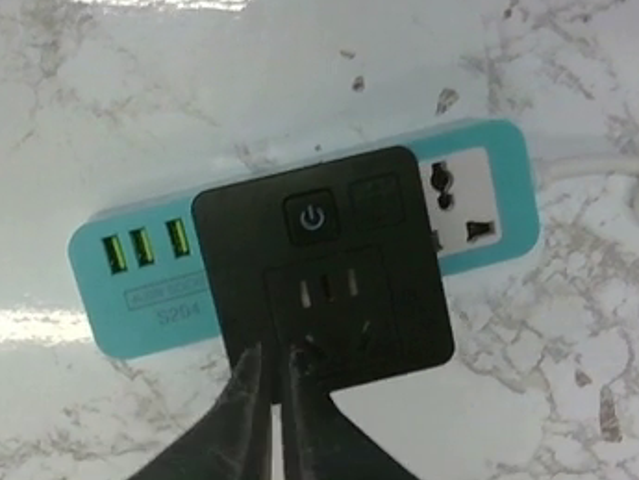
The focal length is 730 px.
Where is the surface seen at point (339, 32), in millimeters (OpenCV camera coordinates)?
(7, -75, 266)

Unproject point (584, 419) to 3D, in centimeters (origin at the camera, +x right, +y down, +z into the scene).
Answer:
(11.0, 7.5, 30.3)

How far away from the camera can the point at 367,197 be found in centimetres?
18.4

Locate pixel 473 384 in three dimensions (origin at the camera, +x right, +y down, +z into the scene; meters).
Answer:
(0.062, 0.059, 0.295)

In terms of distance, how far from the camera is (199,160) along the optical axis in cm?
26.6

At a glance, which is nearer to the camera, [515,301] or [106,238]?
[106,238]

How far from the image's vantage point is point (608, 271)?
11.58 inches

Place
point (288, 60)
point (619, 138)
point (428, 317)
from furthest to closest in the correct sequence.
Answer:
1. point (619, 138)
2. point (288, 60)
3. point (428, 317)

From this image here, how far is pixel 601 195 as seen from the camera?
0.289 metres

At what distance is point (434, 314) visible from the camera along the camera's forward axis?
18.9 cm

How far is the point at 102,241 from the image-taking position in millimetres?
236

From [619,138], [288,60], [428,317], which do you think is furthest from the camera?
[619,138]

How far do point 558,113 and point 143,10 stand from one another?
15.9cm

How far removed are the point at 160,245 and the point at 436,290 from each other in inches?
3.84

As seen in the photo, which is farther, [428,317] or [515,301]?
[515,301]

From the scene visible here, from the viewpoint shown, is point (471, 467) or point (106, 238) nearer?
point (106, 238)

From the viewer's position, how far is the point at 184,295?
9.53 inches

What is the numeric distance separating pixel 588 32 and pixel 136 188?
0.178 m

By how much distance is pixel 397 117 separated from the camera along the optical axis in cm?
27.4

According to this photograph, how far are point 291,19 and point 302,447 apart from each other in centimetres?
20.0

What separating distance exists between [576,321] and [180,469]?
0.242 meters

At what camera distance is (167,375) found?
278 millimetres
